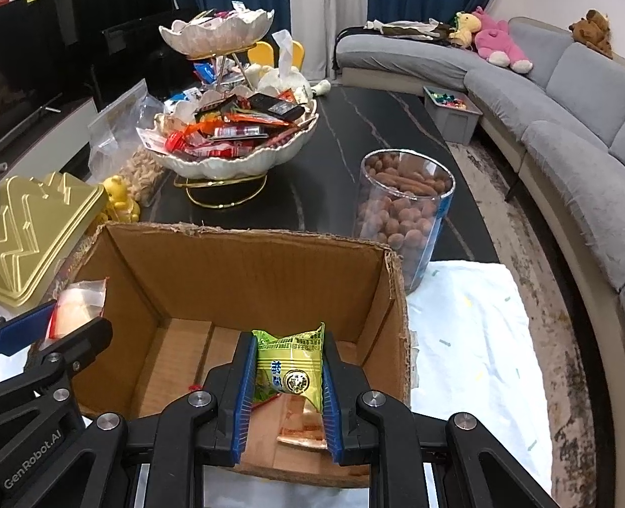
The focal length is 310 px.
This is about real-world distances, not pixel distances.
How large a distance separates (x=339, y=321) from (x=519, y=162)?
1.200 metres

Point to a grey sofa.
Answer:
(580, 154)

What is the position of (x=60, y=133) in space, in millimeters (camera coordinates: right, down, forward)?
(-1163, -578, 993)

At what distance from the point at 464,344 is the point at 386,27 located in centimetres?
193.2

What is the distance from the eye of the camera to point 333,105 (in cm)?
75.2

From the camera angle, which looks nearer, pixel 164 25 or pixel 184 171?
pixel 184 171

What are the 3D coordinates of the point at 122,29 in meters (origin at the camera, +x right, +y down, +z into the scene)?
(-0.968, -1.209, 1.070)

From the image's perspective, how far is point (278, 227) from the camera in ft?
1.423

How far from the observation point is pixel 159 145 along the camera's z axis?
0.394m

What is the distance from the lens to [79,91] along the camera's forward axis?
1161mm

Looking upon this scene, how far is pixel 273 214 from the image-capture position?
17.81 inches

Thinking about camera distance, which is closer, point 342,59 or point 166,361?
point 166,361

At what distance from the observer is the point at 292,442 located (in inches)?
8.86

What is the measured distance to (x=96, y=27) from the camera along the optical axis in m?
1.117

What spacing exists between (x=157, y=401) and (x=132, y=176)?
1.376 feet

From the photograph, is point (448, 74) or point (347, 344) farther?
point (448, 74)

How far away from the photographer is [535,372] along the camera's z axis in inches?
10.92

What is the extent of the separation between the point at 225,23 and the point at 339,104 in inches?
18.27

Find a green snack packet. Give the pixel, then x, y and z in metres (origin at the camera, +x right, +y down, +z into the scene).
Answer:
(291,364), at (-0.007, 0.039, 0.104)
